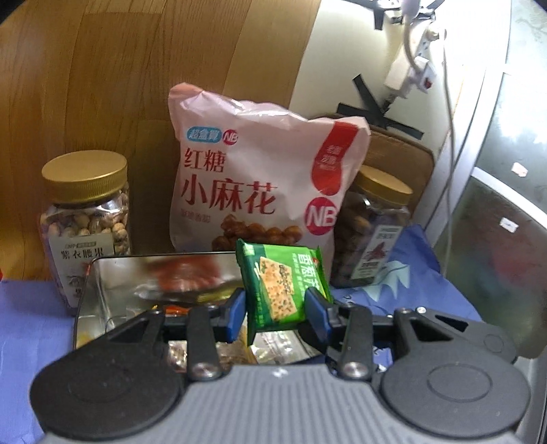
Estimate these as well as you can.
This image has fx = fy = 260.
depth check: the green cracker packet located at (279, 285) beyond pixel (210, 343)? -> yep
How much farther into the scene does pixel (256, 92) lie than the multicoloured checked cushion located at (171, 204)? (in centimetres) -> I don't see any multicoloured checked cushion in this image.
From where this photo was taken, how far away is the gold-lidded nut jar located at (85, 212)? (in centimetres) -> It's about 16.9 cm away.
